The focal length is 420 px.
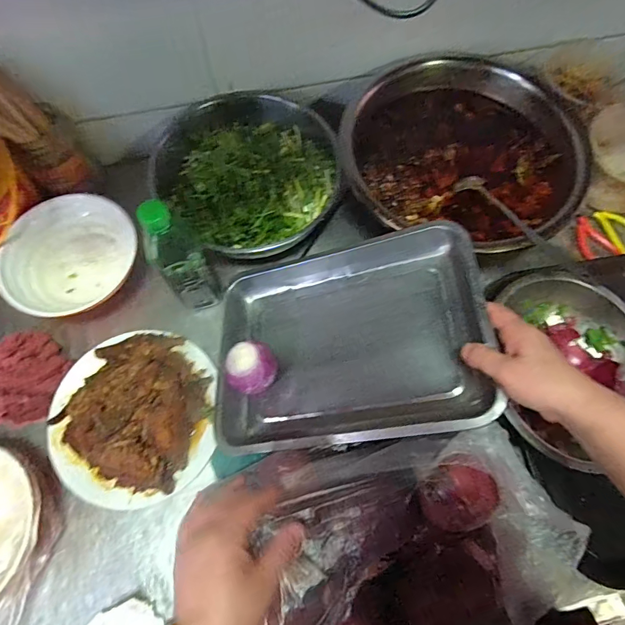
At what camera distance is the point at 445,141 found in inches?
25.95

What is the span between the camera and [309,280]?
1.998ft

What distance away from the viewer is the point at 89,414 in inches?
19.96

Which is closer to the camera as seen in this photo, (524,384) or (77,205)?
(524,384)

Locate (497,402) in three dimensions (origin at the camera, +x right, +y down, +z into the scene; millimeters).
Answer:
(180, 88, 406)

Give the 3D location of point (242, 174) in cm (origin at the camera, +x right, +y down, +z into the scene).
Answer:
(-10.4, -20.5, 61.9)

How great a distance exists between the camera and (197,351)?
1.900 feet

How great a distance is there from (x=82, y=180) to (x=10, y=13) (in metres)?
0.21

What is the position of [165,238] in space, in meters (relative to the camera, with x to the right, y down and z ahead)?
(-0.167, -0.083, 0.471)

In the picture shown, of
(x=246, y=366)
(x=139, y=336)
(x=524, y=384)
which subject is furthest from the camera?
(x=139, y=336)

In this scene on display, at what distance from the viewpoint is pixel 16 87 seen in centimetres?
55.7

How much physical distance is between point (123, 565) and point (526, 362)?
0.52m

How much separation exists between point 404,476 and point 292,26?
0.63m

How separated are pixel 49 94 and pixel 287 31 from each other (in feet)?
1.16

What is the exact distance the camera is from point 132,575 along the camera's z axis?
0.51m

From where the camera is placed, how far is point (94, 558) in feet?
1.68

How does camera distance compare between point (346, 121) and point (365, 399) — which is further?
point (346, 121)

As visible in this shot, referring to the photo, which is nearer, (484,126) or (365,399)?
(365,399)

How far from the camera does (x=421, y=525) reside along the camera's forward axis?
0.43 metres

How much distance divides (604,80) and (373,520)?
33.27 inches

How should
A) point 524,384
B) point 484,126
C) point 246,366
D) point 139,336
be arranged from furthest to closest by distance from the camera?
point 484,126
point 139,336
point 246,366
point 524,384

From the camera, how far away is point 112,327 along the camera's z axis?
2.053 ft

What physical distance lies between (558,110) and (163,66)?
23.05 inches
